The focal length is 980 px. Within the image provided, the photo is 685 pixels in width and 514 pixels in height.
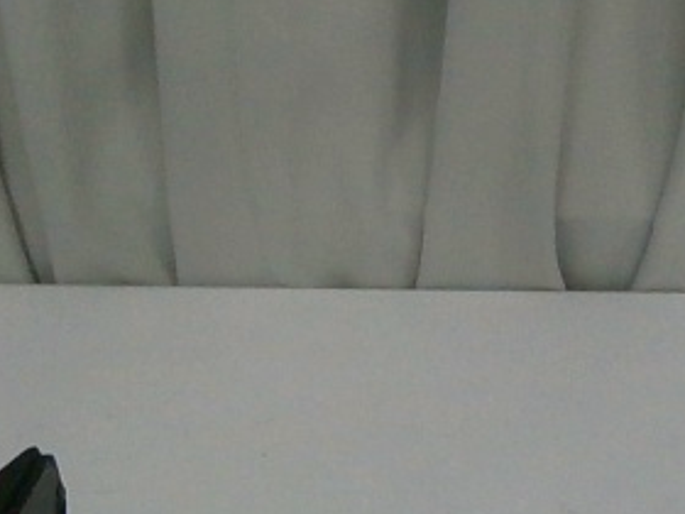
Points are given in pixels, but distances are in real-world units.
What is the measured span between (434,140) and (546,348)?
137 millimetres

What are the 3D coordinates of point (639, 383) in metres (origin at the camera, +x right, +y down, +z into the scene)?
(0.160, 0.068, 0.527)

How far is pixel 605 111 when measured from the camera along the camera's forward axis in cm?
50.9

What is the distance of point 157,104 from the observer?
517 millimetres

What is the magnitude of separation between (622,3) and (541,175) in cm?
9.8

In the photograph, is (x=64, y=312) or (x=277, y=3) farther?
(x=64, y=312)

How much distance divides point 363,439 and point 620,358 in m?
0.157

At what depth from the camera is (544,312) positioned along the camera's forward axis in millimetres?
578

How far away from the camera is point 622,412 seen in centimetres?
50.7

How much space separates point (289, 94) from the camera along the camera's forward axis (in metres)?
0.498

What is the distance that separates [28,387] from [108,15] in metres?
0.200

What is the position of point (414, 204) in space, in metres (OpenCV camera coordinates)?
(0.041, -0.030, 0.551)

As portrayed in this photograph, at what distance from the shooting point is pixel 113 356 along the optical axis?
0.541 m

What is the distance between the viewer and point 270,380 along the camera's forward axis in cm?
52.7

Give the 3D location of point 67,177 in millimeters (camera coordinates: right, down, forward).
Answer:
(-153, -44, 539)

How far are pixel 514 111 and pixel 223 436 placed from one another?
0.723 ft

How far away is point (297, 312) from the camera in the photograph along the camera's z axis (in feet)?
1.892

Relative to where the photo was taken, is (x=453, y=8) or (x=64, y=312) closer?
(x=453, y=8)

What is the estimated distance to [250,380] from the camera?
0.526 meters
